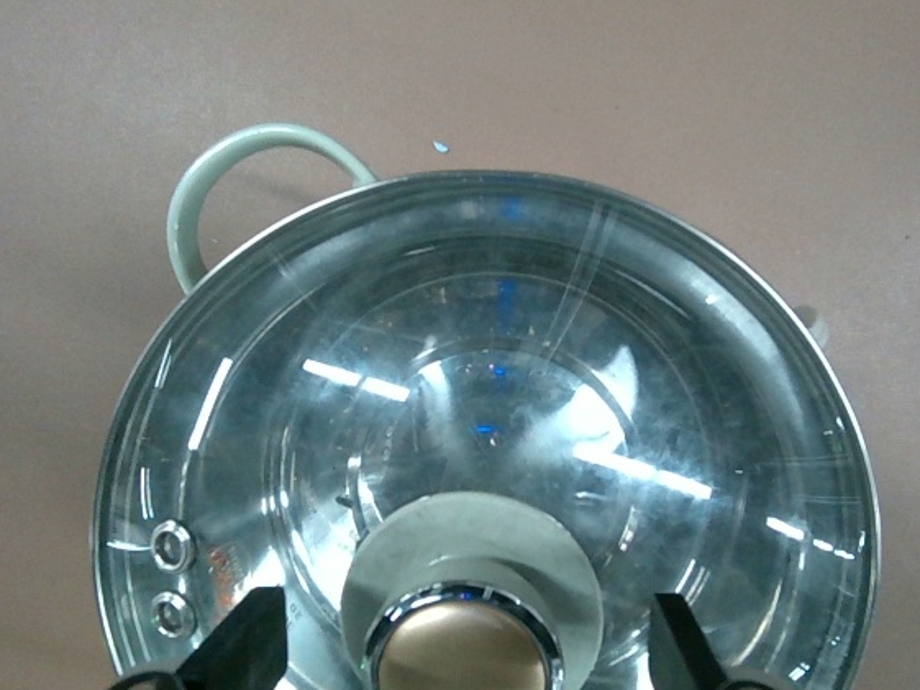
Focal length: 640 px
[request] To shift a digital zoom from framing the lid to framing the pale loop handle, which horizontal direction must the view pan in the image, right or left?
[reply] left
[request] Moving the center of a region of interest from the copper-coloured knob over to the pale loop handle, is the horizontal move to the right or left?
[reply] left
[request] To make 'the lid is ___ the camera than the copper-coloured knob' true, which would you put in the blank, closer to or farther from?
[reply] farther from
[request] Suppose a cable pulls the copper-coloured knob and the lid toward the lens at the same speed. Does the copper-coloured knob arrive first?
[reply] yes
